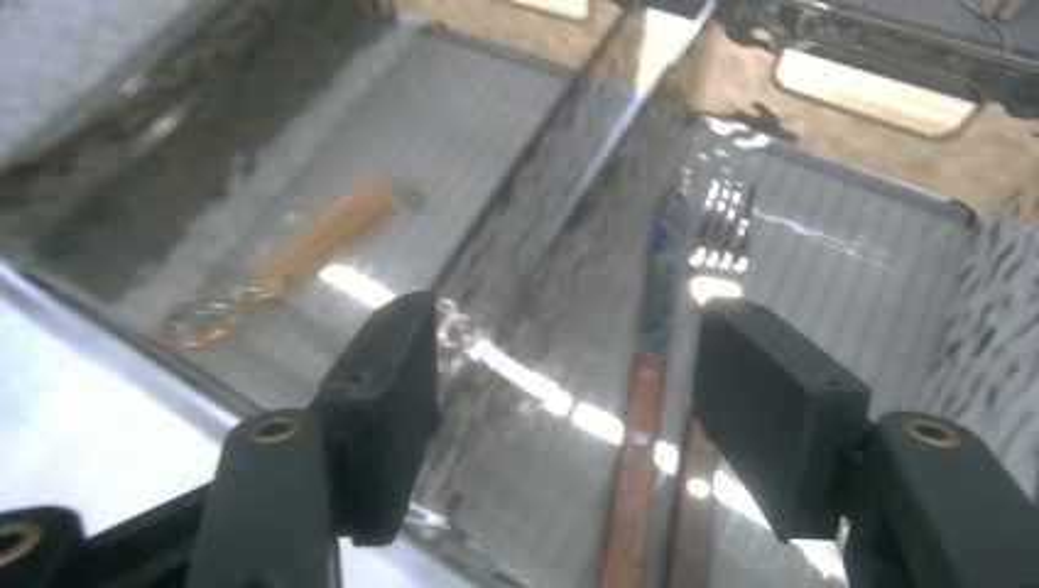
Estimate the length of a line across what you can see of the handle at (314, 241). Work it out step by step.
Real size ≈ 8.2 cm
Endpoints: (260, 285), (386, 184)
Size in the image = sqrt((386 - 260)^2 + (285 - 184)^2) = 161 px
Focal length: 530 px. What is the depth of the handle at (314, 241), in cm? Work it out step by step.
Depth = focal length * real size / size in the image = 530 * 8.2 / 161 = 27.0 cm
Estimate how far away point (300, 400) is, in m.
0.245
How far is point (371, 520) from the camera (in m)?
0.071
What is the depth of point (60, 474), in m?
0.240
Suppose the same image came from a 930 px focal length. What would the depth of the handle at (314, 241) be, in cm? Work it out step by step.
Depth = focal length * real size / size in the image = 930 * 8.2 / 161 = 47.4 cm
